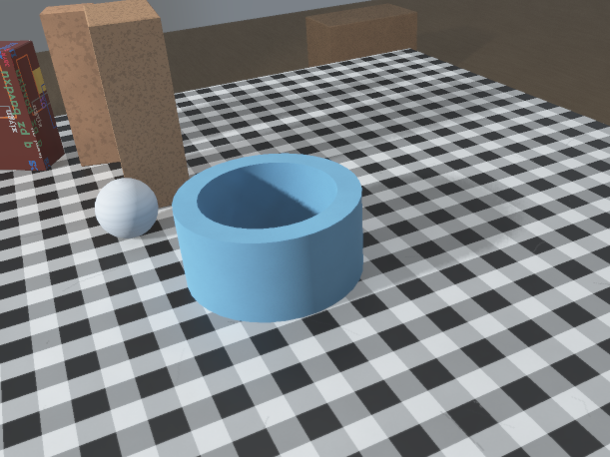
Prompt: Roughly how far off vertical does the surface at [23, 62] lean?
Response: 0 degrees

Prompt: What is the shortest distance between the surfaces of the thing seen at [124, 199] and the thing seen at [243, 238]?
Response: 34 mm

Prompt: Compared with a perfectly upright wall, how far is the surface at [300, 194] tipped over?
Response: 0 degrees

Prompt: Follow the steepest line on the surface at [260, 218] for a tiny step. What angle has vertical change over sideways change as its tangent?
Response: 90 degrees

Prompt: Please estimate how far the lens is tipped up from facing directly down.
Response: 59 degrees

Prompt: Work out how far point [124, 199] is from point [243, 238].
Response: 113 mm

